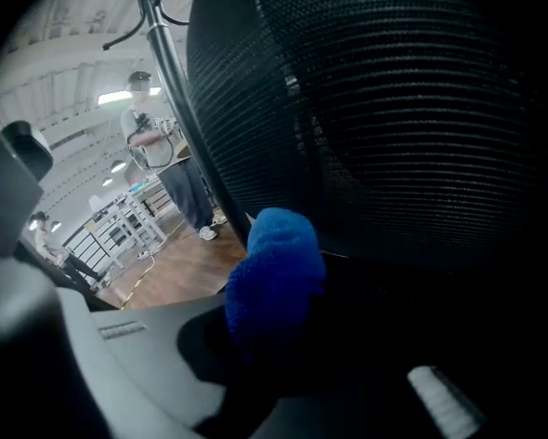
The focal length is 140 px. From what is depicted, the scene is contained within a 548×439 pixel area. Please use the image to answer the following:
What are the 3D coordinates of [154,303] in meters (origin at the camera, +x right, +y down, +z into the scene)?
(-0.892, 0.634, 0.768)

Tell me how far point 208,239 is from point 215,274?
0.46 m

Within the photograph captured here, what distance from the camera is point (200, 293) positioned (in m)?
0.78

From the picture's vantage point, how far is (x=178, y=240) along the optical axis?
4.781 feet

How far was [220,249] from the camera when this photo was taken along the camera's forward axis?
1.09 m

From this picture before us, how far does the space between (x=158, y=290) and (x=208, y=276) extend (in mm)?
517

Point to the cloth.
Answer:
(276,261)

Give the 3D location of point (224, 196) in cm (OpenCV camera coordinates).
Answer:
(-10.3, -4.7, 28.0)

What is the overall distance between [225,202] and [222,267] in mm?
775

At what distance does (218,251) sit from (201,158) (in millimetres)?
974

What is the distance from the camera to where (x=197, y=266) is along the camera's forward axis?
1.00 meters

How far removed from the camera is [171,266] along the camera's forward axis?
1.09 meters

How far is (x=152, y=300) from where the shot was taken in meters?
0.80

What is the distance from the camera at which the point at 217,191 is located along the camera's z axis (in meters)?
0.27

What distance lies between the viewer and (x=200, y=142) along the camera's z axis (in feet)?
0.71
